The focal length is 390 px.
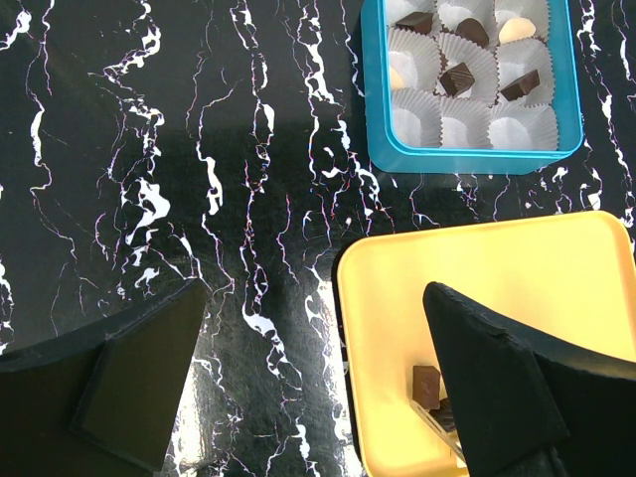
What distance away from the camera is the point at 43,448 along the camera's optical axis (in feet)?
0.213

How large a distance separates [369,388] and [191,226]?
21.1cm

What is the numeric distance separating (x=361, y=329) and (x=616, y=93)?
38.8cm

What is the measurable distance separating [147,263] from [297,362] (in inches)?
6.04

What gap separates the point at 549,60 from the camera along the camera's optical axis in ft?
1.236

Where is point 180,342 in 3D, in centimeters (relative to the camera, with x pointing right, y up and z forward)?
(-4.5, -3.2, 12.4)

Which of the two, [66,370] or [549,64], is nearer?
[66,370]

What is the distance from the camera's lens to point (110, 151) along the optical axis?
33.3cm

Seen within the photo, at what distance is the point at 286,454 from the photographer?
32.7cm

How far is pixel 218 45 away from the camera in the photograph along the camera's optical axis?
35.9cm

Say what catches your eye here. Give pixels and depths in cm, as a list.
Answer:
- marbled table (150, 149): 33.8 cm
- blue box (467, 158): 33.7 cm

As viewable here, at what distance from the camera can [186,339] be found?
0.130 m

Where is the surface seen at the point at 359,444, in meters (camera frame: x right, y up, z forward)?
(0.035, -0.177, 0.337)

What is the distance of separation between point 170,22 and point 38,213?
0.677 feet

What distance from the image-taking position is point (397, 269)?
0.358 meters

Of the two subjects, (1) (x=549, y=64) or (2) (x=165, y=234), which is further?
(1) (x=549, y=64)

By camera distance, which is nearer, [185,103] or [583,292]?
[185,103]

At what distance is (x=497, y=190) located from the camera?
1.273ft
